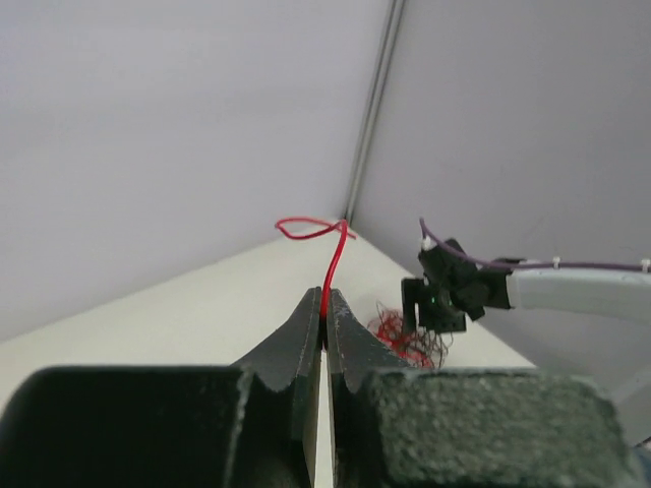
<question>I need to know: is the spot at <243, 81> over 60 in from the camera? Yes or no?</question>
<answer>No.</answer>
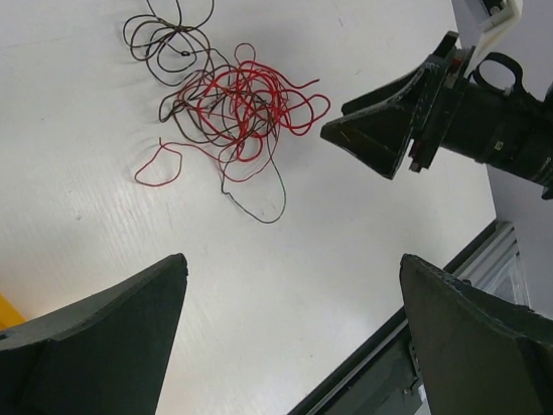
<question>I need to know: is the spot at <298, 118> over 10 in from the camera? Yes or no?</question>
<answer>Yes.</answer>
